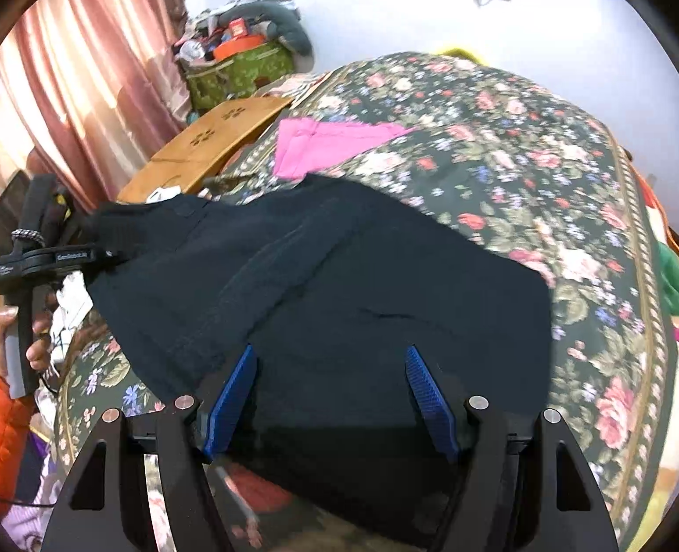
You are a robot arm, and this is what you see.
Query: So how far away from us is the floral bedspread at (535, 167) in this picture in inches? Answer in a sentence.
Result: It's about 12.3 inches away.
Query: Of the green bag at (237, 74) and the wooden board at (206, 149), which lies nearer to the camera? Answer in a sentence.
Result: The nearer one is the wooden board.
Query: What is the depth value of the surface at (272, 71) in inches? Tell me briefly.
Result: Approximately 47.1 inches.
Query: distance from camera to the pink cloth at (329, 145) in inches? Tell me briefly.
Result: Looks like 16.8 inches.
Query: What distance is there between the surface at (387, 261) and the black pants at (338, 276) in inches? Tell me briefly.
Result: Approximately 1.5 inches.
